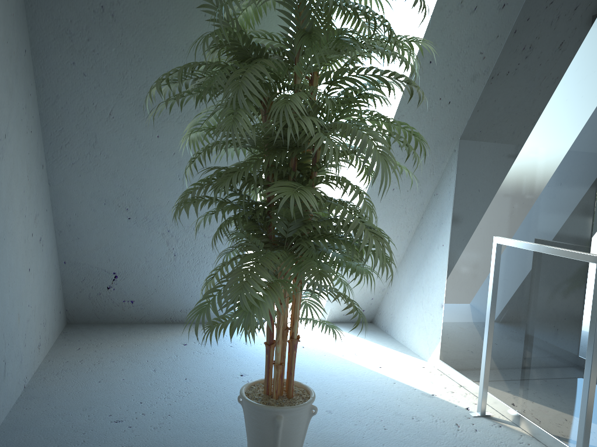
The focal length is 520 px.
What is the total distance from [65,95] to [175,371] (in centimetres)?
150

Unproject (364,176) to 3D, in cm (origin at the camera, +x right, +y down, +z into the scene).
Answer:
(27, -19, 211)

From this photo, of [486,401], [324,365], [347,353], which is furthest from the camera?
[347,353]

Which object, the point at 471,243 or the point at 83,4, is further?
the point at 471,243

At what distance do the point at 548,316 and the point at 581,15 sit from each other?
1271 mm

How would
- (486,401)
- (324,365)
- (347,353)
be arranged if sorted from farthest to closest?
(347,353) → (324,365) → (486,401)

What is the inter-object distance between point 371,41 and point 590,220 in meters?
1.11

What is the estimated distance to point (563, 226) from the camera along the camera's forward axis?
217 centimetres

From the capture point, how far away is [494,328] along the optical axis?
2589mm

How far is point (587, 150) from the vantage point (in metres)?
2.07

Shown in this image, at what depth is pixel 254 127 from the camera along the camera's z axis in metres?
1.52

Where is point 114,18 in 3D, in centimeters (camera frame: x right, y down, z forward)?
(-80, -89, 224)

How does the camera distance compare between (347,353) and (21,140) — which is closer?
(21,140)

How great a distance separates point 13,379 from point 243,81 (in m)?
1.68

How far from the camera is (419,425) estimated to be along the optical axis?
2.32 meters

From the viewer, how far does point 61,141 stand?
258 centimetres

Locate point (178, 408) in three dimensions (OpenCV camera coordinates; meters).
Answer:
(-0.54, 0.84, 2.33)

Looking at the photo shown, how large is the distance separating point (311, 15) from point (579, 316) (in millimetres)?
1561

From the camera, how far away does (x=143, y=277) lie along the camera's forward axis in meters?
3.32

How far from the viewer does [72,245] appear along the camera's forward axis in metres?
3.05

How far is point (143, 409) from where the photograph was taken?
2299 mm

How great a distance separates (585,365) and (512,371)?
60cm

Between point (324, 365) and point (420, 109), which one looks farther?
point (324, 365)
